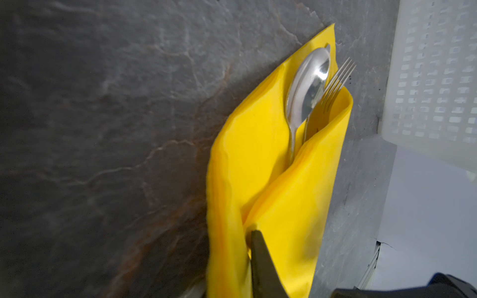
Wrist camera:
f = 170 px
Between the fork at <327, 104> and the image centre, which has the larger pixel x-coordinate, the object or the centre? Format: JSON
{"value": "the object"}
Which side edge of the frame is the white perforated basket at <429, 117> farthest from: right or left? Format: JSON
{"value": "left"}
